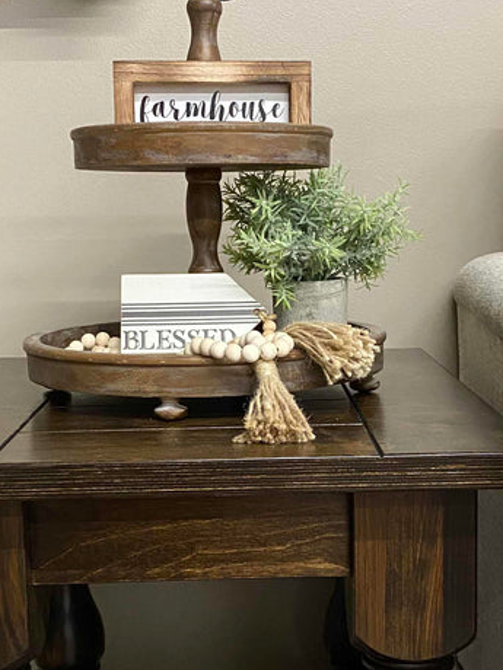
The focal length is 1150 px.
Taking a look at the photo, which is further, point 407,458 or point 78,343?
point 78,343

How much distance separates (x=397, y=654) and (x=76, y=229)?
0.82 m

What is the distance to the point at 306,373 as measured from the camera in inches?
40.6

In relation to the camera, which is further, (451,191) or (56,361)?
(451,191)

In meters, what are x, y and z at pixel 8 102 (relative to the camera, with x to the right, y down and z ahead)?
(-0.32, -0.30, 1.53)

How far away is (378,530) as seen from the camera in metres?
0.92

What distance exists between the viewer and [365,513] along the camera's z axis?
0.91 metres

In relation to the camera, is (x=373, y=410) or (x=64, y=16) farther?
(x=64, y=16)

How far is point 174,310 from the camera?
105 cm

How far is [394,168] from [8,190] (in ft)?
1.69

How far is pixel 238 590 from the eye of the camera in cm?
161

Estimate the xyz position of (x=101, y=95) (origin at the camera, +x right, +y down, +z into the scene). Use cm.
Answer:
(-20, -31, 153)

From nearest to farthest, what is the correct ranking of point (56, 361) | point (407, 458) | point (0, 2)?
point (407, 458) → point (56, 361) → point (0, 2)

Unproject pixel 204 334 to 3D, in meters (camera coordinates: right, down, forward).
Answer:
(-0.04, 0.00, 1.05)

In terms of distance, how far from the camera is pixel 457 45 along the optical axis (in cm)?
154

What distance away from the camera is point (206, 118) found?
3.57 feet

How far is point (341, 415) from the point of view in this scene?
1050 millimetres

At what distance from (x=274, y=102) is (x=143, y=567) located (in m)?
0.46

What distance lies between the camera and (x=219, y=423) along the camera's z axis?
1.02m

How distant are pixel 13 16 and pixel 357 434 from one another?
2.76 ft

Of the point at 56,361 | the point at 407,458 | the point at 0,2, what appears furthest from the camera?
the point at 0,2

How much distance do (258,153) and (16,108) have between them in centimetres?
59

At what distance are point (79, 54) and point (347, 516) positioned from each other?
2.76 feet
